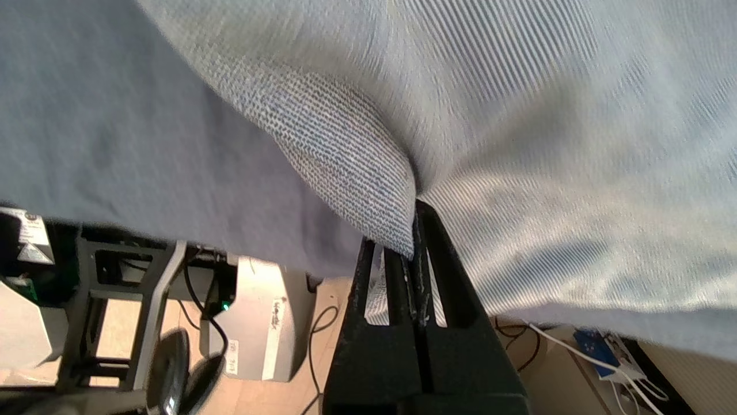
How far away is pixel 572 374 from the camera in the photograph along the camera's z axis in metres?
1.090

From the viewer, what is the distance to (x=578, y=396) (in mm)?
1066
